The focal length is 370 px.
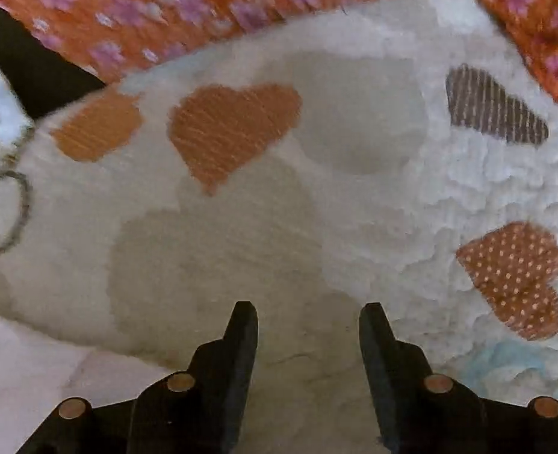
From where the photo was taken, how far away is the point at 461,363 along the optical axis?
0.439ft

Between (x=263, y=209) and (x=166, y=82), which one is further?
(x=166, y=82)

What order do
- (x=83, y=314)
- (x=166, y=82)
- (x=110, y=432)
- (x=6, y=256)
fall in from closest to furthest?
(x=110, y=432), (x=83, y=314), (x=6, y=256), (x=166, y=82)

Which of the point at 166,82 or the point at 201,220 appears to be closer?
the point at 201,220

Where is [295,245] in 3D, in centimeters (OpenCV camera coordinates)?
(0.8, 0.9, 17.2)

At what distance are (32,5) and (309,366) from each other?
1.208 feet

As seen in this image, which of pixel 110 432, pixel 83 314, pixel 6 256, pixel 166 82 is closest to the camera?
pixel 110 432

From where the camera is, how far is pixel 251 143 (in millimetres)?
209

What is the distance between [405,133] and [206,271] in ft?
0.429

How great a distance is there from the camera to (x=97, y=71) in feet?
1.042

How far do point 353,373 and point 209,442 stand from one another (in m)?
0.091

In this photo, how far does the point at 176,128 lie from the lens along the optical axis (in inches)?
9.02

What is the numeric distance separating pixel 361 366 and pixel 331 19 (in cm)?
27.6

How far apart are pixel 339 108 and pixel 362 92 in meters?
0.021

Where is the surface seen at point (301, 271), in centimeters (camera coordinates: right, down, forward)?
(1.0, 2.0, 16.6)

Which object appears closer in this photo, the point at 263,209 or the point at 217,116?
the point at 263,209

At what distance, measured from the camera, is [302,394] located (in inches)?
5.47

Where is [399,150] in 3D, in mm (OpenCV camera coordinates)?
(65, -42, 191)

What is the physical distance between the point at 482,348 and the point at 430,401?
92 millimetres

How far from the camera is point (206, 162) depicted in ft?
0.678

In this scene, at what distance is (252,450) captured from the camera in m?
0.130

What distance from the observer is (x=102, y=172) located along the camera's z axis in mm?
221

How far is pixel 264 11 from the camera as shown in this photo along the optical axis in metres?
0.301
